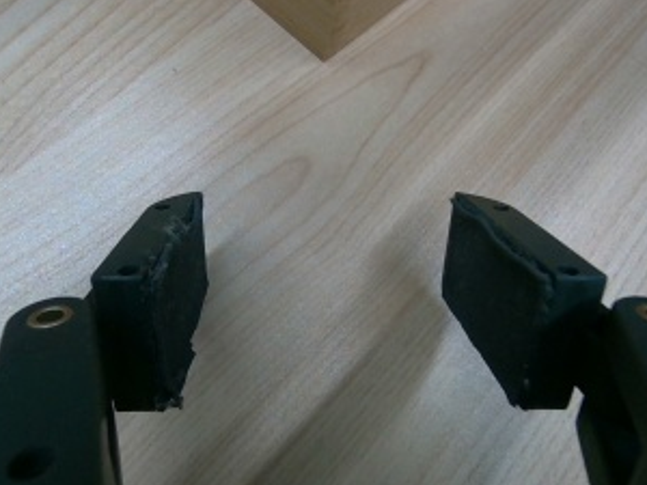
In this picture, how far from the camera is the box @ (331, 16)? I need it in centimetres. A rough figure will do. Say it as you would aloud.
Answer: Twelve centimetres.
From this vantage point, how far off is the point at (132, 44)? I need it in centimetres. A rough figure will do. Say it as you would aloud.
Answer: Twelve centimetres.
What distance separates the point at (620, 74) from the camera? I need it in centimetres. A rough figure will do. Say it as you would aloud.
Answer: Fourteen centimetres.
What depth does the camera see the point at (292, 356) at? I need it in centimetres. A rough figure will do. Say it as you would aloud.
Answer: Ten centimetres.
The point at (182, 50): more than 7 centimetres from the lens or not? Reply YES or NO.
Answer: YES.
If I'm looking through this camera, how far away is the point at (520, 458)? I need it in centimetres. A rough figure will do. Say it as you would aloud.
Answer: Ten centimetres.
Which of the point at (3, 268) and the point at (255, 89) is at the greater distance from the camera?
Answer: The point at (255, 89).
